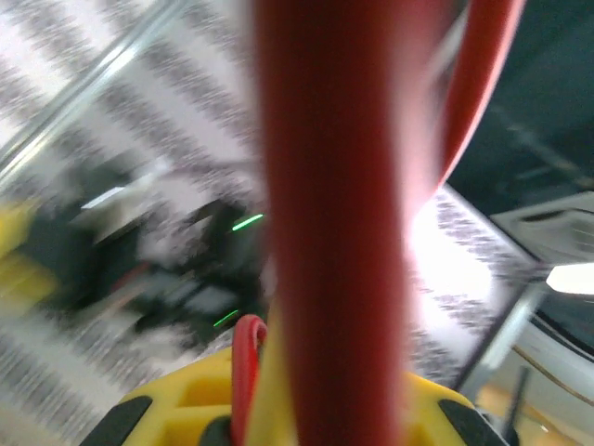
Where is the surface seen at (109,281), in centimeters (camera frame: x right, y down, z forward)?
(-11.4, 3.5, 22.8)

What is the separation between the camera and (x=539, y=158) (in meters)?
2.291

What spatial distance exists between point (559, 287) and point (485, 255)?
160 mm

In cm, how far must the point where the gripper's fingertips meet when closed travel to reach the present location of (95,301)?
17.9

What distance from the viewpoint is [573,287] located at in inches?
25.93

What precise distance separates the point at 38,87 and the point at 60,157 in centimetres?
13.8

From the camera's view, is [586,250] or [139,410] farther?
[586,250]

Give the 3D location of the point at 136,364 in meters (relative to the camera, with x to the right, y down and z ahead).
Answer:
(-0.307, 0.276, 0.722)

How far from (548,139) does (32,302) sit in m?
2.637

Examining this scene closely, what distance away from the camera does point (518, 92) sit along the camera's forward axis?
202.8cm

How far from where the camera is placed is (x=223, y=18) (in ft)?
2.749

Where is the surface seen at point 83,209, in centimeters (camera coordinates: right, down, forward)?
(-14.5, -1.2, 25.5)

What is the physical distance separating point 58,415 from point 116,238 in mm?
659

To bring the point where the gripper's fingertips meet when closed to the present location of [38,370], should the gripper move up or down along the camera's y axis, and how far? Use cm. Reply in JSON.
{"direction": "down", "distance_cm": 24.6}

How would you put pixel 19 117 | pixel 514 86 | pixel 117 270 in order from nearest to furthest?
pixel 117 270 < pixel 19 117 < pixel 514 86

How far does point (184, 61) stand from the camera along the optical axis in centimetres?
81.2

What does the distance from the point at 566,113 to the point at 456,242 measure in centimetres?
173.1

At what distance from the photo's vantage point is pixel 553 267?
30.00 inches

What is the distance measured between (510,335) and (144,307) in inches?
31.82

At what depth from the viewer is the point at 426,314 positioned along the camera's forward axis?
796mm

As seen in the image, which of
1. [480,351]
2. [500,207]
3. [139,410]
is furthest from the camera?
[500,207]

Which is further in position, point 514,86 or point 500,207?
point 500,207

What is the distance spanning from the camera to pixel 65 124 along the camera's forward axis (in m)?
0.759

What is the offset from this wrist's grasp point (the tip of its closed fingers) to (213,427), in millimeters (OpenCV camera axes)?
(-13, -1, -35)

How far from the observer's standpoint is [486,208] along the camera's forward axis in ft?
9.676

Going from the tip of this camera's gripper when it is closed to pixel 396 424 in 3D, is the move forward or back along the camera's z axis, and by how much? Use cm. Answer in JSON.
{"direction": "back", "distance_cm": 3.5}

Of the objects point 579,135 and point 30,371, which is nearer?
point 30,371
